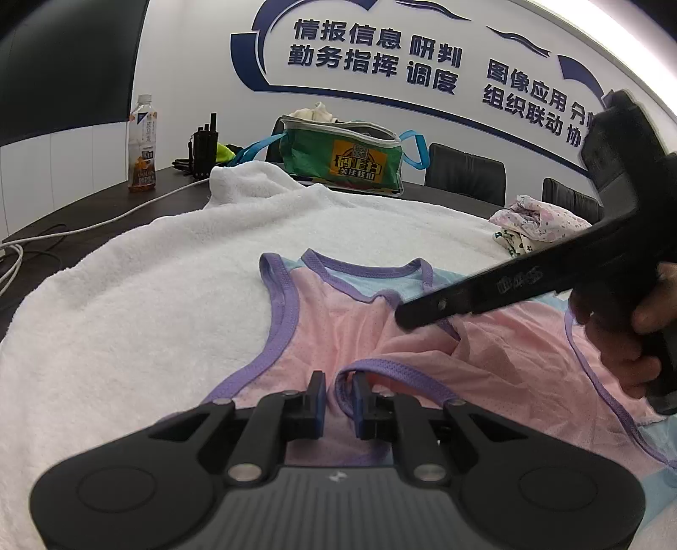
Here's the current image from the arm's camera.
Between the black radio seen at (205, 146) and the crumpled patterned garment seen at (537, 224), how far is it?
1. 71.0cm 2. 109.5cm
1
Could you work out the distance between the white fleecy towel seen at (139, 304) and the dark table seen at (84, 211)?
1. 37.7cm 2. 120.4cm 3. 67.4cm
1
the depth at the dark bar seen at (507, 290)?
1. 13.5cm 2. 45.0cm 3. 24.6cm
1
What is the distance between the camera and the spot at (568, 347)?
1. 24.0cm 2. 11.7cm
1
Does the white fleecy towel seen at (139, 304) appear closer to the camera than the green bag seen at (342, 156) in this picture?
1. Yes 2. No
1
Distance of the dark table seen at (84, 211) from the lens?
1. 39.3cm 2. 28.0cm
1
